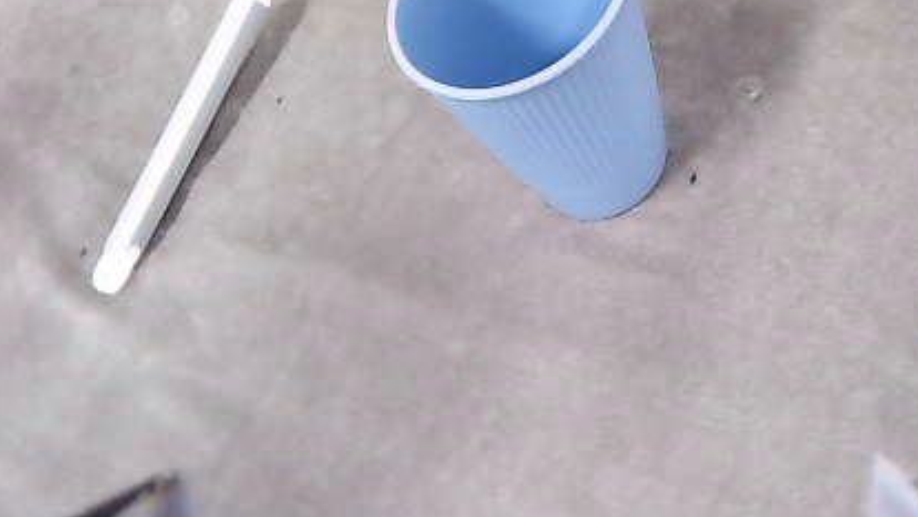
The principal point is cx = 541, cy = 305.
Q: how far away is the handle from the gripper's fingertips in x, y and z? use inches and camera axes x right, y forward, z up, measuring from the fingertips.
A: (-5.7, 14.2, 6.7)
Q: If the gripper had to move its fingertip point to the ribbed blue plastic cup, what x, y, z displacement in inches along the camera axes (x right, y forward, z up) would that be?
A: (-0.4, 9.5, 5.2)
